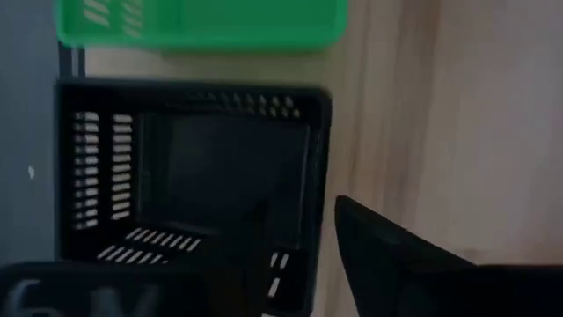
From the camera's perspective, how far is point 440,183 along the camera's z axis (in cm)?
20.7

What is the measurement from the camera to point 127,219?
0.726ft

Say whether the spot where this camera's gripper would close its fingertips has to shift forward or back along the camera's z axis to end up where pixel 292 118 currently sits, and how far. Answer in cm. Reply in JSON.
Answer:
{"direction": "forward", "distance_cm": 8.7}

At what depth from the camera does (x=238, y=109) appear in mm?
190

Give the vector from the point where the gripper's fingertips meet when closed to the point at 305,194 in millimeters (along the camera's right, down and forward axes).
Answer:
(6, 5, 101)

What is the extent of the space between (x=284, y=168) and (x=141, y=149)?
12.0 centimetres

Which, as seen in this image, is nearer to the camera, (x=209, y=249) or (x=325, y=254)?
(x=209, y=249)

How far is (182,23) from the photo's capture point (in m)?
0.229

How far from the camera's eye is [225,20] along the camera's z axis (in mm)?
225

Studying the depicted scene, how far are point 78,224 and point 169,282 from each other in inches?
7.36

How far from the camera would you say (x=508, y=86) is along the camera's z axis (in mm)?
192

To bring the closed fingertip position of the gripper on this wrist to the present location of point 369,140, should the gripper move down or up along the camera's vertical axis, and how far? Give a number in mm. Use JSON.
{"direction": "up", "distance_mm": 35}

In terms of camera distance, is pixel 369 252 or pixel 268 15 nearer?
pixel 369 252

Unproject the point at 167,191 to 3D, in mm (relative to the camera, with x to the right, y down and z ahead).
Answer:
(-95, 25, 233)

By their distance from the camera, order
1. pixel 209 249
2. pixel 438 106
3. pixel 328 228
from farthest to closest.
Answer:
1. pixel 328 228
2. pixel 438 106
3. pixel 209 249

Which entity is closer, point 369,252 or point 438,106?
point 369,252

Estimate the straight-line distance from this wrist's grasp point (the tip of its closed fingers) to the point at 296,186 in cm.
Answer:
10.3

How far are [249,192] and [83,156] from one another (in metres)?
0.113

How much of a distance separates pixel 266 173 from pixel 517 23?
0.653 ft

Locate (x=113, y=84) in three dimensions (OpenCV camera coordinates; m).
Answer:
(-0.098, -0.044, 0.163)

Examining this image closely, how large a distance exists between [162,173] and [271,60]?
0.416 ft

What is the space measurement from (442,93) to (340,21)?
0.123 m

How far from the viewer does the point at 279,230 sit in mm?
216

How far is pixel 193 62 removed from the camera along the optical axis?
0.237m

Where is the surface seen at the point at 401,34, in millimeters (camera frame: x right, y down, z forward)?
(85, -91, 203)

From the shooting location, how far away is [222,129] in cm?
22.1

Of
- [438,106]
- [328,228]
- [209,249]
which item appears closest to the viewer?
[209,249]
